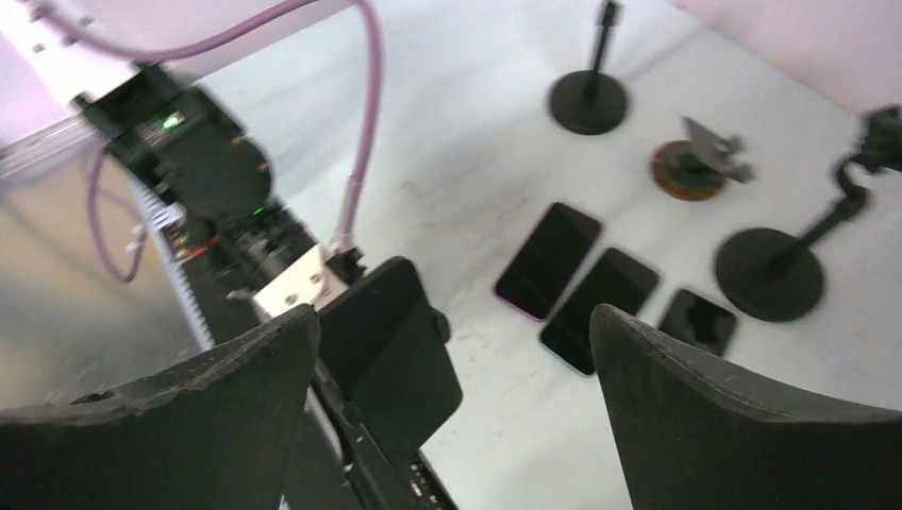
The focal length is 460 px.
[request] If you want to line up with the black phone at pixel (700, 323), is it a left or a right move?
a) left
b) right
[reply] b)
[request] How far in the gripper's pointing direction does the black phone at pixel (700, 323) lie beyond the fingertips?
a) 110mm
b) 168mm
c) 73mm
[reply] b)
